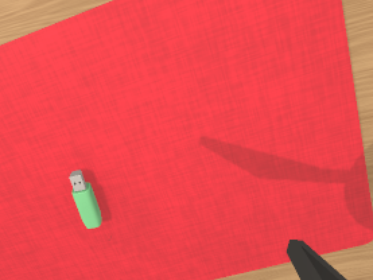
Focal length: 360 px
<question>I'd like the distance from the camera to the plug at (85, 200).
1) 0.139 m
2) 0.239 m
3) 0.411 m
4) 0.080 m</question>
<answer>2</answer>
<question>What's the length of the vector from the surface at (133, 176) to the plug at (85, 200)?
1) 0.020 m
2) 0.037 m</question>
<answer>2</answer>
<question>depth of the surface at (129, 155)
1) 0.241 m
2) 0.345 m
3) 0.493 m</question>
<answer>1</answer>
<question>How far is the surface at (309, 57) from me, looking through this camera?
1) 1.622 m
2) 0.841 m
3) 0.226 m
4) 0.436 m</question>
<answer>3</answer>
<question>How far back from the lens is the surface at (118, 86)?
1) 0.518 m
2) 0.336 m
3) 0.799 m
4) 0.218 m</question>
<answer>4</answer>
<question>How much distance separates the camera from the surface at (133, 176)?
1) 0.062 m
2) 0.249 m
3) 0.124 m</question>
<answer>2</answer>
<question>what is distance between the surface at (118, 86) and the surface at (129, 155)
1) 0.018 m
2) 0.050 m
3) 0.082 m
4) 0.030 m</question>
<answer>2</answer>
